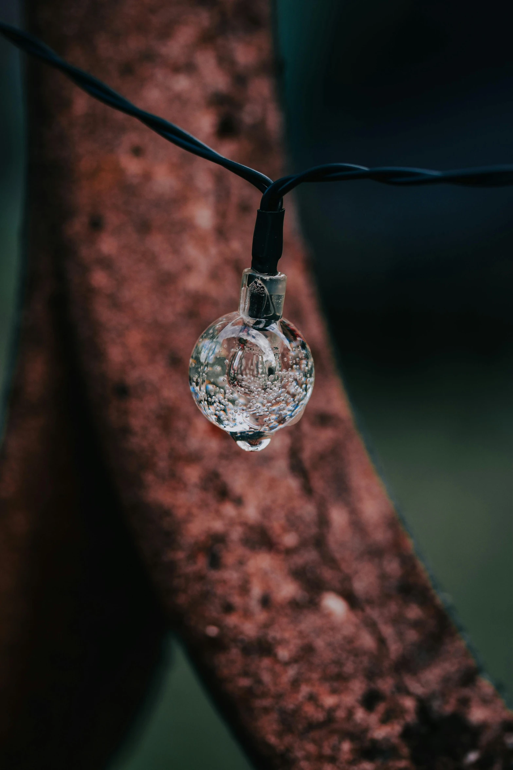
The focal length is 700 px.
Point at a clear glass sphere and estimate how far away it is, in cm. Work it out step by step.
Position in the image: (251, 376)
Endpoints: (255, 284), (261, 447)
Span in pixels = sqrt((261 - 255)^2 + (447 - 284)^2) = 163 px
Physical span: about 3.0 cm
Depth = focal length * physical span / span in pixels = 700 * 3.0 / 163 = 12.9 cm
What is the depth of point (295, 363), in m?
0.128
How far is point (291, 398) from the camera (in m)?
0.129
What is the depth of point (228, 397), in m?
0.127
